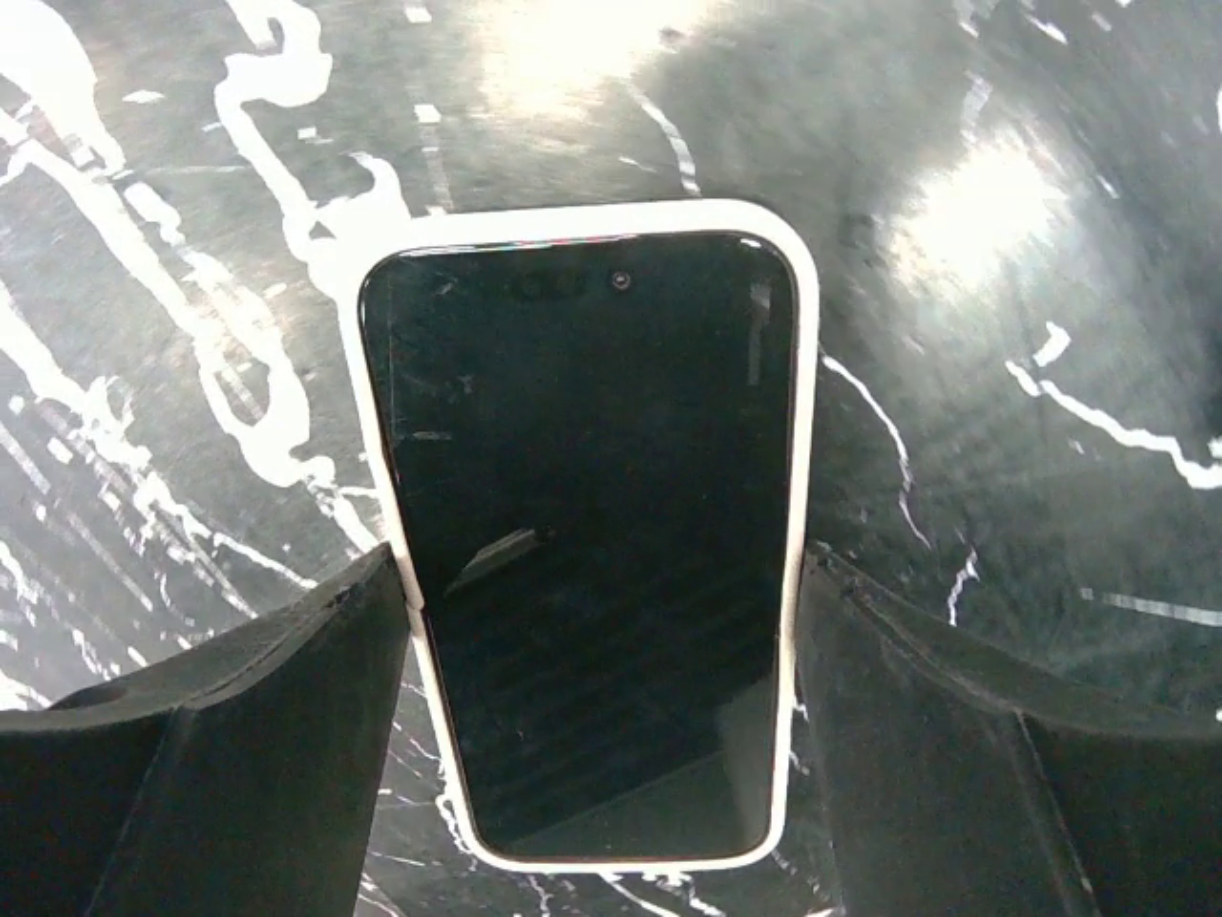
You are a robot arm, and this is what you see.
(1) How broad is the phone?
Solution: ~0.077 m
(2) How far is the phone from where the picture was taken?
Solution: ~0.127 m
